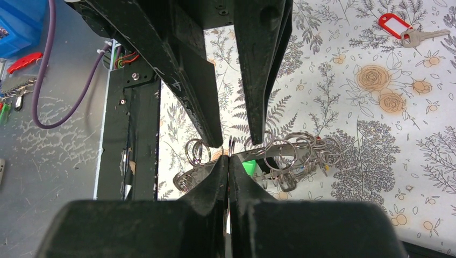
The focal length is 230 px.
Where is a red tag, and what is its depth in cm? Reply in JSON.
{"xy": [391, 22], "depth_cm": 32.0}
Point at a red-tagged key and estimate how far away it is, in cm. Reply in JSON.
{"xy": [30, 58], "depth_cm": 58.0}
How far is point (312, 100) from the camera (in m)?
0.329
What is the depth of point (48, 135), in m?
0.493
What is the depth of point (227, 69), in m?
0.391
